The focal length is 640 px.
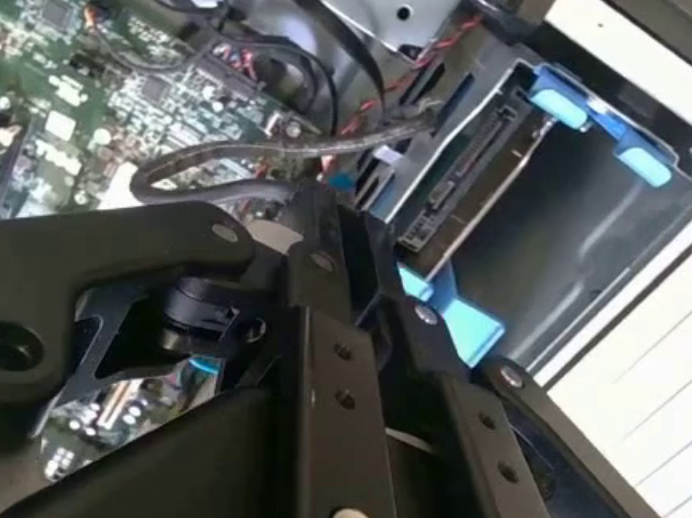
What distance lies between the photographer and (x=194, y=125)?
0.328m

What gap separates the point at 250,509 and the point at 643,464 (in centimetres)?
44.8

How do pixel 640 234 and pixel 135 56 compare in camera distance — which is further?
pixel 135 56

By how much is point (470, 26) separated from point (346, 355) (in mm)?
175

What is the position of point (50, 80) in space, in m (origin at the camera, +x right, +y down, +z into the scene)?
(-0.154, -0.093, 0.321)

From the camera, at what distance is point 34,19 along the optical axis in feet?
1.009

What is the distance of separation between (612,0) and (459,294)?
101 mm

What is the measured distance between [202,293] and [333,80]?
0.786 ft

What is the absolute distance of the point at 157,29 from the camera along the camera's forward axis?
30.7cm

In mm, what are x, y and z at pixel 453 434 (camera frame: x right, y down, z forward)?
(15, 25, 92)

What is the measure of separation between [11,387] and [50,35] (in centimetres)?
30.0

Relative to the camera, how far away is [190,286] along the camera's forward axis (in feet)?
0.336

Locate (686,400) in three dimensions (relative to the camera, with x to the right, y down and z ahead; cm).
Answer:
(22.0, 9.1, 41.8)

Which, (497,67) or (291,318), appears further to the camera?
(497,67)

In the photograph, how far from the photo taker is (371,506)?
71 mm

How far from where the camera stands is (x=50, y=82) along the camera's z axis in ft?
1.054

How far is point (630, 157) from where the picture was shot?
184 mm

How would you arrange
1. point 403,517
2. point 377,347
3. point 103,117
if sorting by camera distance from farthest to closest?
point 103,117 → point 377,347 → point 403,517

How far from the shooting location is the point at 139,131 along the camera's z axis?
0.331 m

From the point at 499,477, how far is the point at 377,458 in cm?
1.8

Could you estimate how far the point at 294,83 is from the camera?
32.2 centimetres

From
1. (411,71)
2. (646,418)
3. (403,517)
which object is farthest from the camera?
(646,418)

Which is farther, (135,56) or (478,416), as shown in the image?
(135,56)
